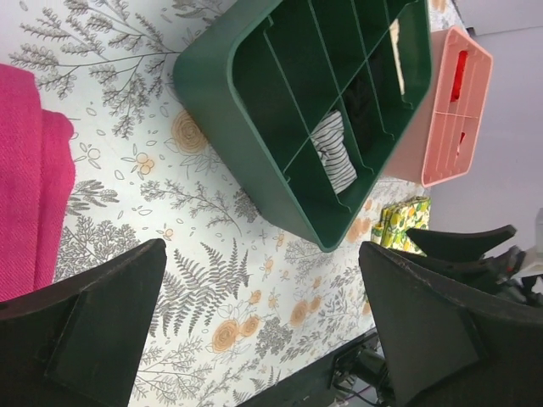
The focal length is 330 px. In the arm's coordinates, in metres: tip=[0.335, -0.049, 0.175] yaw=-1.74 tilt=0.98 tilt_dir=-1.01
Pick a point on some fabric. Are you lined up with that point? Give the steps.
Fabric: at (38, 173)
Going straight down, the gripper lands at: (109, 190)
Gap right in the image ≈ -0.054 m
Gap up in the image ≈ 0.027 m
Image right, in the arm's axes = (cos(yaw), sin(yaw)) = (cos(-1.74), sin(-1.74)) = (-0.168, -0.986)
Image up, in the arm's axes = (-sin(yaw), cos(yaw)) = (0.986, -0.168)
Move = gap right · image right + gap up · image up = -0.054 · (-0.168, -0.986) + 0.027 · (0.986, -0.168) = (0.036, 0.049) m
Target = tip + move = (0.335, -0.049) + (0.036, 0.049) = (0.371, 0.000) m
Distance to move = √(0.036² + 0.049²) = 0.061 m
Lined up (within 0.02 m)? 0.061 ≥ 0.02, so no
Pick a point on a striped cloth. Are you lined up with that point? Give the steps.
Striped cloth: at (327, 137)
Going straight down, the gripper lands at: (109, 190)
Gap right in the image ≈ 0.196 m
Gap up in the image ≈ 0.031 m
Image right, in the arm's axes = (cos(yaw), sin(yaw)) = (cos(-1.74), sin(-1.74)) = (-0.168, -0.986)
Image up, in the arm's axes = (-sin(yaw), cos(yaw)) = (0.986, -0.168)
Move = gap right · image right + gap up · image up = 0.196 · (-0.168, -0.986) + 0.031 · (0.986, -0.168) = (-0.002, -0.198) m
Target = tip + move = (0.335, -0.049) + (-0.002, -0.198) = (0.333, -0.247) m
Distance to move = √((-0.002)² + (-0.198)²) = 0.198 m
Lined up (within 0.02 m)? 0.198 ≥ 0.02, so no
